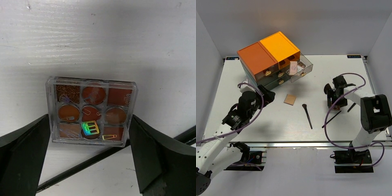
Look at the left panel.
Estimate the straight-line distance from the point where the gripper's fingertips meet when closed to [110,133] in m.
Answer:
0.02

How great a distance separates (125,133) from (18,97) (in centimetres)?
10.2

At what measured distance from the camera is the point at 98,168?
0.629ft

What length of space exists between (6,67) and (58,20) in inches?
2.19

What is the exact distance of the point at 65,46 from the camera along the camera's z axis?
114mm

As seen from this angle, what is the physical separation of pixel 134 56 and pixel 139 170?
83 mm

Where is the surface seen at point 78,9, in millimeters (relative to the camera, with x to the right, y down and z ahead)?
(-12, -56, 102)

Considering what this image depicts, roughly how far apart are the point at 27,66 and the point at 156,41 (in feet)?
0.32

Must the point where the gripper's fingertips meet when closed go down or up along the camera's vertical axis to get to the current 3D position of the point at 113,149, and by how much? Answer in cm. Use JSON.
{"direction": "down", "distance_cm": 3.8}

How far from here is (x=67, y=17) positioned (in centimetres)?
10.4

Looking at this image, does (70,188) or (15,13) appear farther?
(70,188)

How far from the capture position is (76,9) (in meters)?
0.10

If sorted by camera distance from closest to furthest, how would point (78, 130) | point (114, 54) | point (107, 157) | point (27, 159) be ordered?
1. point (27, 159)
2. point (114, 54)
3. point (78, 130)
4. point (107, 157)

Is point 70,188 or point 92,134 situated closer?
point 92,134

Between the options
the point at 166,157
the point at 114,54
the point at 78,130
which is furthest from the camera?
the point at 78,130

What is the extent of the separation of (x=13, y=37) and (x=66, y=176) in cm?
16.7

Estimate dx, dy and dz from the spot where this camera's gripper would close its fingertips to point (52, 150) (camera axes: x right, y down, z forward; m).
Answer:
(-0.043, 0.039, 0.025)

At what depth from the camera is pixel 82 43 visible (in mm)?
113

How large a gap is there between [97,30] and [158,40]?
43 millimetres

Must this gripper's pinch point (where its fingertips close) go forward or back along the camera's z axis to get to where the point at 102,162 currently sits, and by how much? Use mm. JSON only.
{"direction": "forward", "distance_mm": 37}

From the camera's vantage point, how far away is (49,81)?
0.12 m

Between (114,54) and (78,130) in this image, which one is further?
(78,130)

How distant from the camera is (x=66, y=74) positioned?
0.12m

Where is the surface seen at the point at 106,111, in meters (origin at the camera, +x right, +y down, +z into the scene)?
(0.007, 0.012, 0.137)

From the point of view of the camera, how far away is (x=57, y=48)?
11.5cm

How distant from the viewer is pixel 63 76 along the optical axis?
0.416ft

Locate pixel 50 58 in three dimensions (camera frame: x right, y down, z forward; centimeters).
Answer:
(-3.5, -3.0, 11.9)
